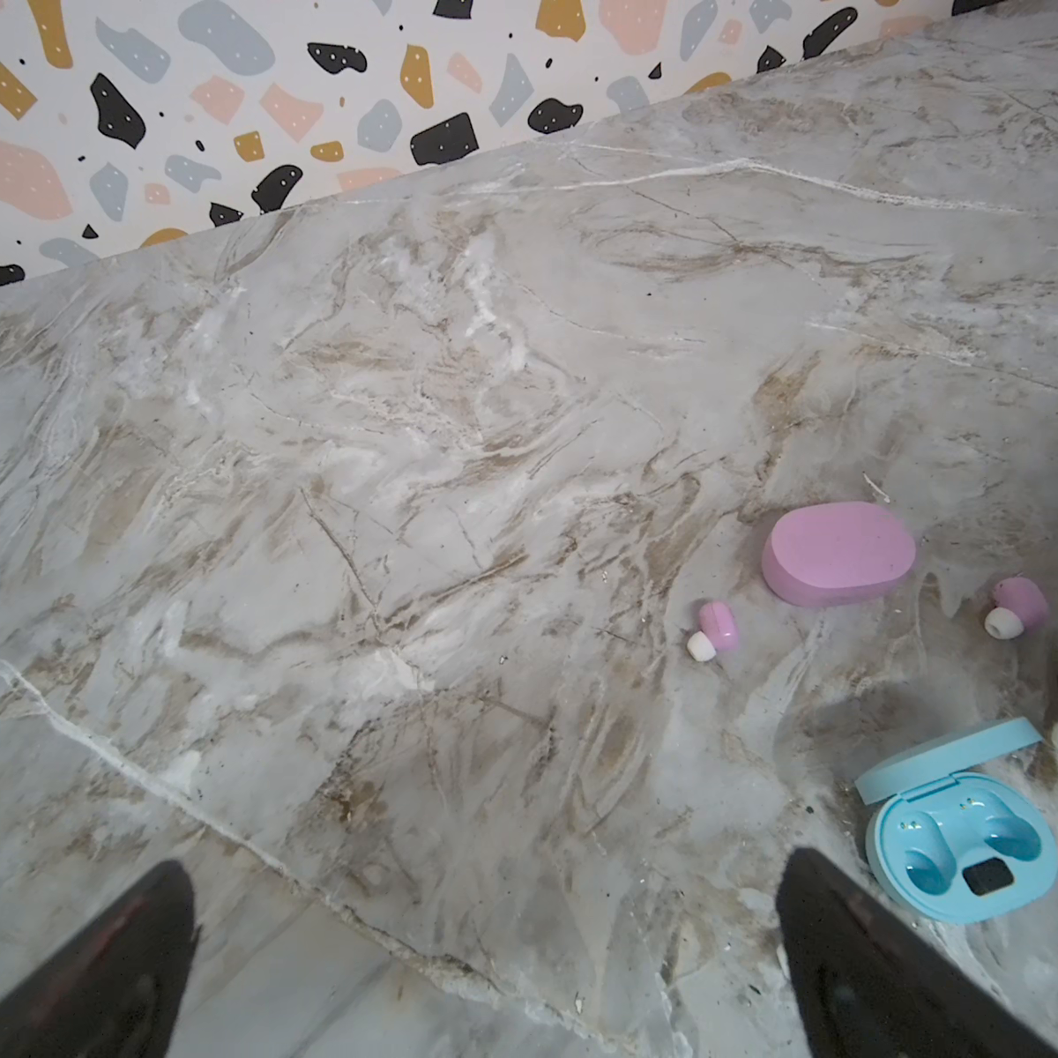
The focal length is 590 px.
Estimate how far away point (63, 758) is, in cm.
28.0
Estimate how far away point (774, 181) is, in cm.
43.3
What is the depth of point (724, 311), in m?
0.374
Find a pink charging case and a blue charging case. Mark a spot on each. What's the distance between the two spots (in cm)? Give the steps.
Pink charging case: at (838, 548), depth ≈ 25.7 cm
Blue charging case: at (962, 853), depth ≈ 20.4 cm
Gap in the image plane ≈ 9.9 cm
Depth gap = 25.7 - 20.4 = 5.3 cm
Distance = √(gap in the image plane² + depth gap²) = √(9.9² + 5.3²) = 11.2 cm
